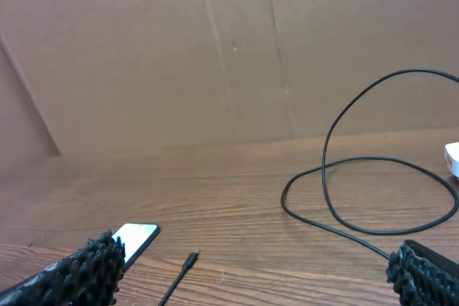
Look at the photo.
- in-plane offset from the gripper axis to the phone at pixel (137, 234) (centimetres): left 20.0, then down 22.3
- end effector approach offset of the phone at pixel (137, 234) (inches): 10.3
